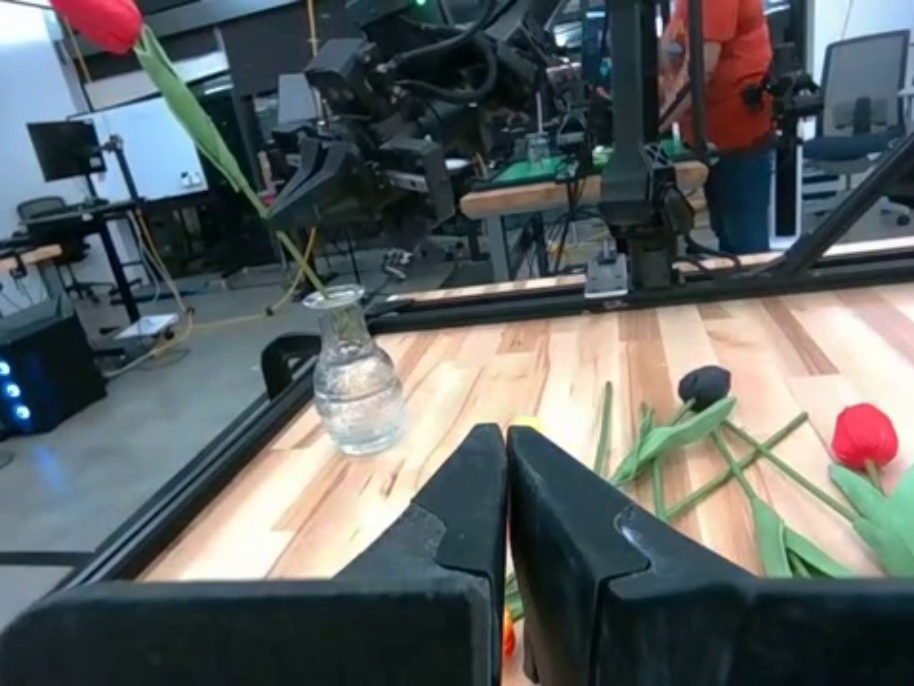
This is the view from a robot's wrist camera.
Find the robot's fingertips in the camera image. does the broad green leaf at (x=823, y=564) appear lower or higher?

In the camera image, the broad green leaf at (x=823, y=564) appears lower than the robot's fingertips.

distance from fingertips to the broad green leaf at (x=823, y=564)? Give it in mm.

It measures 263 millimetres.

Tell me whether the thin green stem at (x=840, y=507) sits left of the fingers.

no

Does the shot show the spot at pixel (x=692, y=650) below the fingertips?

Yes.

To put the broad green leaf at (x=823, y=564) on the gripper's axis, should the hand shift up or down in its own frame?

It's down.

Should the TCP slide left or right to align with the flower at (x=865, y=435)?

Should be right.

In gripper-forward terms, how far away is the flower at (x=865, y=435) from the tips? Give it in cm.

Close to 23.6 centimetres.

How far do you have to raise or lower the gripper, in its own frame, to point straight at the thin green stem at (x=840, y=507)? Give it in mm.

The gripper should go 147 millimetres down.

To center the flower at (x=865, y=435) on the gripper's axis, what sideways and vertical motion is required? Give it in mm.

Move the gripper 244 millimetres right and 121 millimetres down.

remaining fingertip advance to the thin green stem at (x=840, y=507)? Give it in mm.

199 millimetres or so.

